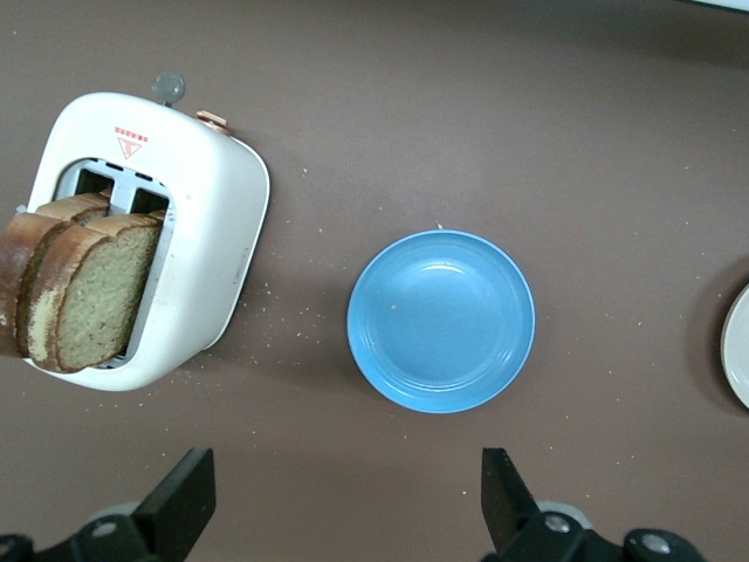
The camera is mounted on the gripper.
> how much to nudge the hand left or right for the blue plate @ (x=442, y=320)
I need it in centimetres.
8.0 centimetres to the right.
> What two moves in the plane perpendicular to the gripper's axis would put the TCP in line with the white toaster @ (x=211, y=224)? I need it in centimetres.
11.5 centimetres to the left, 9.3 centimetres up.
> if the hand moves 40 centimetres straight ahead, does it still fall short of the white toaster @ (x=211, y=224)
No.
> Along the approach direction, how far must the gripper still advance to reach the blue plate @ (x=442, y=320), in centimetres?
About 33.3 centimetres.
